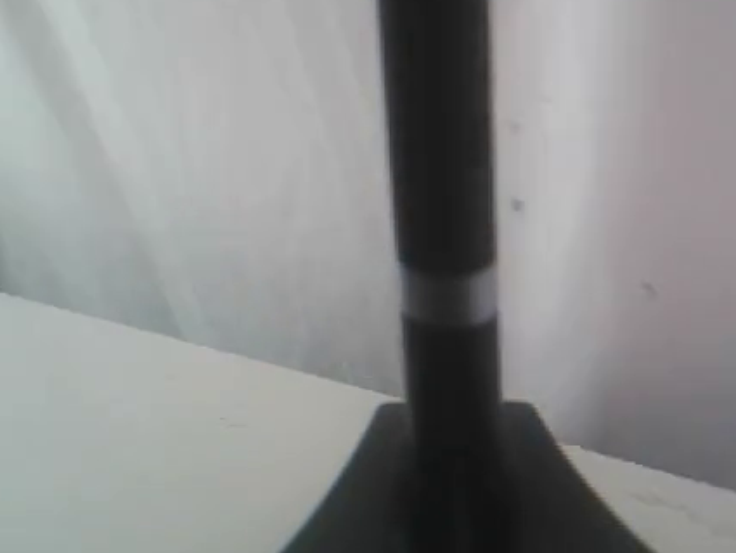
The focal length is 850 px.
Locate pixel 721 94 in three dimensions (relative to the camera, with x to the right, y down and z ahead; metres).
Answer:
(0.220, -0.113, 0.514)

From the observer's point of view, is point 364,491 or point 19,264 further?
point 19,264

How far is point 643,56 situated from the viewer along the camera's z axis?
0.533m

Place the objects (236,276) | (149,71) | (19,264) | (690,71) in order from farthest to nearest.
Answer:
1. (19,264)
2. (236,276)
3. (149,71)
4. (690,71)

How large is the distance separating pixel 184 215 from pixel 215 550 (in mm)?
443

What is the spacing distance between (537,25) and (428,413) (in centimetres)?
53.1

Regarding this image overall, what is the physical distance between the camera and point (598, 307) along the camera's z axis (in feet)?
2.145

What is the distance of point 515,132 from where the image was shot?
633mm

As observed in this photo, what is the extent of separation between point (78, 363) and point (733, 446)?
0.617 meters

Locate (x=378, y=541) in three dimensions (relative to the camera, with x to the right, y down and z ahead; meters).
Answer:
(0.001, 0.026, 0.085)

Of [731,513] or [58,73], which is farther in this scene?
[58,73]

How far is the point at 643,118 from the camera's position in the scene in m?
0.555

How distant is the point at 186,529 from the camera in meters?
0.639

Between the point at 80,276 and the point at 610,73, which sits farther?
the point at 80,276

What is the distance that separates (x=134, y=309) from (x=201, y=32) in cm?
45.8

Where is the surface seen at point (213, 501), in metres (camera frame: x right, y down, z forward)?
(-0.113, 0.167, 0.657)

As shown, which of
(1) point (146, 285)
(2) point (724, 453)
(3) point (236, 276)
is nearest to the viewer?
(2) point (724, 453)

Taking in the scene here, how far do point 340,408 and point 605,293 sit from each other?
9.51 inches

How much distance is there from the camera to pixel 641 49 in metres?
0.531

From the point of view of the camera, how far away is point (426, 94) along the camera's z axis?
0.077m

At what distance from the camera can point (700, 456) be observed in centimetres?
66.3

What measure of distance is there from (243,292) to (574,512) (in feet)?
2.921

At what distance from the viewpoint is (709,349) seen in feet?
2.009
